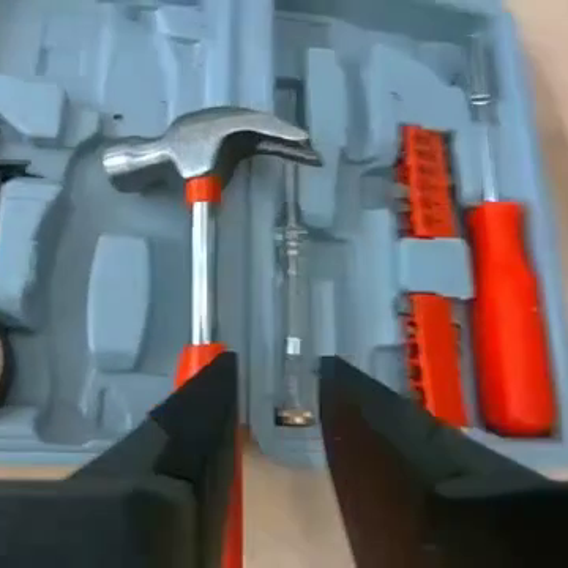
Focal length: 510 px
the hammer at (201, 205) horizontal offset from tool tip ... Left 23 mm
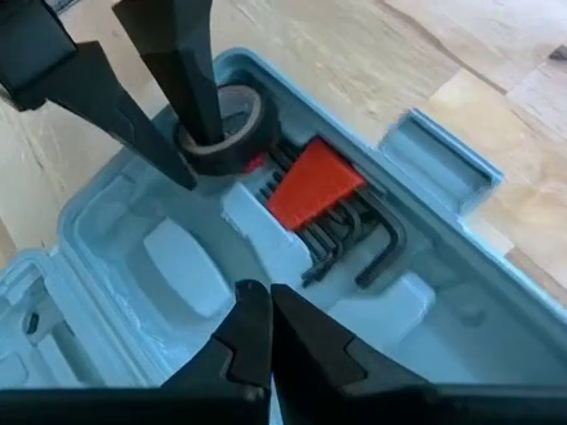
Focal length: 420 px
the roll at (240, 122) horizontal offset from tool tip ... Left 8 mm
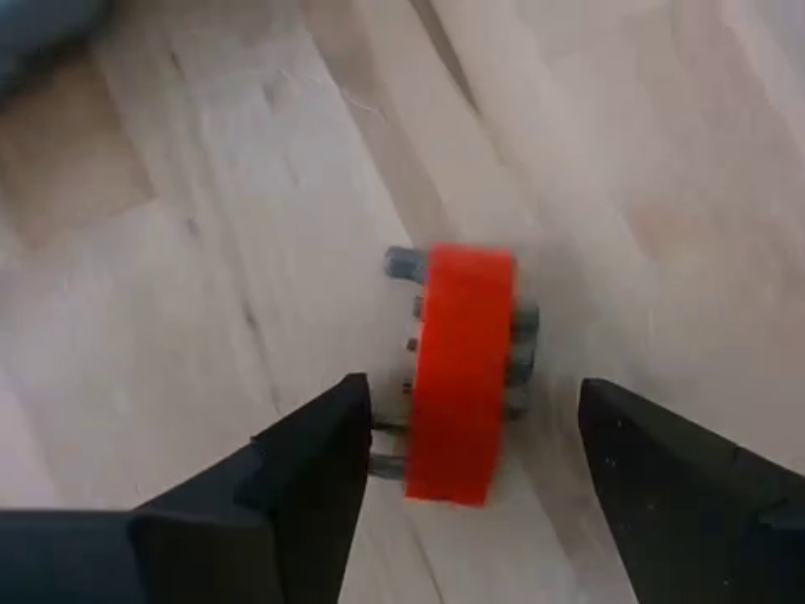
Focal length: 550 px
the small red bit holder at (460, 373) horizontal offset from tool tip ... Left 5 mm
